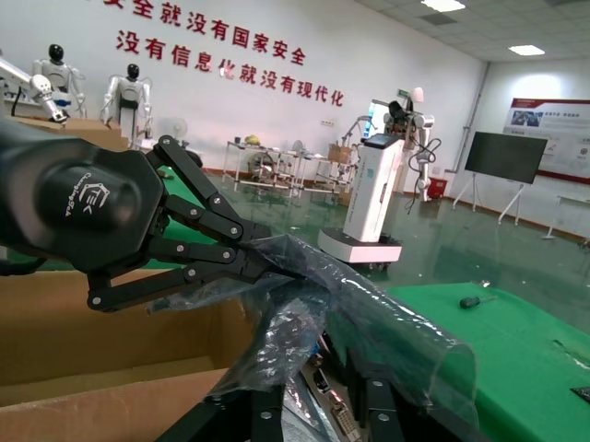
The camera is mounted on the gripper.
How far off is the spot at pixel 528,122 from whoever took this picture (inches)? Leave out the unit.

268.4

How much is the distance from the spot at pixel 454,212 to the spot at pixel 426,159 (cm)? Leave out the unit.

447.5

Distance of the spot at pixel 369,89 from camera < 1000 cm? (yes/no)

yes

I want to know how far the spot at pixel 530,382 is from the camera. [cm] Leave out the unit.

74.3

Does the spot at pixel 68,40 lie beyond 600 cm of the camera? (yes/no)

no

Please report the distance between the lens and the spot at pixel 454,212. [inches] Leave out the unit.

276.1

